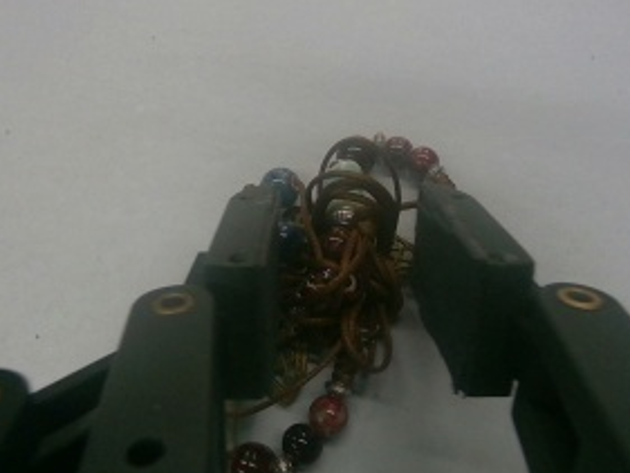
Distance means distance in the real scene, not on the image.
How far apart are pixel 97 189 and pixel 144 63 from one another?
4.6 cm

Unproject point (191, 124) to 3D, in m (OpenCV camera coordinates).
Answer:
(-0.036, -0.032, 0.140)

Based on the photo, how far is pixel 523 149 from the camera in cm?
12.9

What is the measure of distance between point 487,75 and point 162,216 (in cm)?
10.0

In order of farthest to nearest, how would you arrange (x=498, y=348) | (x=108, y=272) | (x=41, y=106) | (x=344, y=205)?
1. (x=41, y=106)
2. (x=108, y=272)
3. (x=344, y=205)
4. (x=498, y=348)

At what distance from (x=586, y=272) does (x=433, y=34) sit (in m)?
0.08

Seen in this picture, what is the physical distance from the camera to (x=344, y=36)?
0.495ft

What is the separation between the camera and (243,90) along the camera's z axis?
0.14m

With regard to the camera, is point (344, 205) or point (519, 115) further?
point (519, 115)

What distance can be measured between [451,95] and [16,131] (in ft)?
0.42

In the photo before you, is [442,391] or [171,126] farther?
[171,126]

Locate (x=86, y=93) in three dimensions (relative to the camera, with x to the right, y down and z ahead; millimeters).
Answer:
(-71, -44, 149)

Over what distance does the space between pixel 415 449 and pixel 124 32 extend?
151 millimetres

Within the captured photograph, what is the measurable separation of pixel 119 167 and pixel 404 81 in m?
0.09

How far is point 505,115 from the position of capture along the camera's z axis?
0.13 meters

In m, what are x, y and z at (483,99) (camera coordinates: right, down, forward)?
(0.047, -0.039, 0.137)

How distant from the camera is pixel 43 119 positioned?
0.14 m

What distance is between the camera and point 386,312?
0.10 metres

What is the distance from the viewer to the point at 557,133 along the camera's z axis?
0.13 metres

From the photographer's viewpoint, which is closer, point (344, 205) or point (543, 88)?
point (344, 205)

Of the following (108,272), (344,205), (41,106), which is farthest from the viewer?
(41,106)

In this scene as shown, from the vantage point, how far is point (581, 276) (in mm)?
113

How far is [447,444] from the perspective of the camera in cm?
10.0
